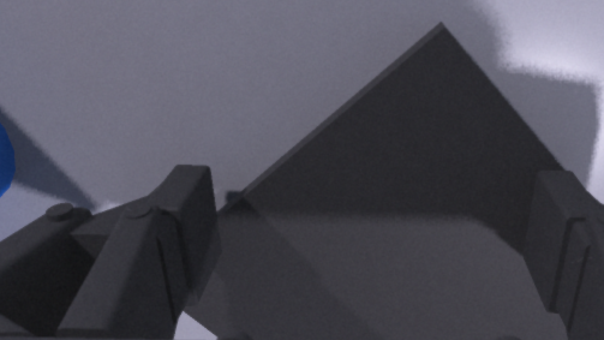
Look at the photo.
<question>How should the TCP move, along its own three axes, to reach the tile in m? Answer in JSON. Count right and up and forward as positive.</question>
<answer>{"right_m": 0.005, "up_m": -0.002, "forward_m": 0.001}</answer>
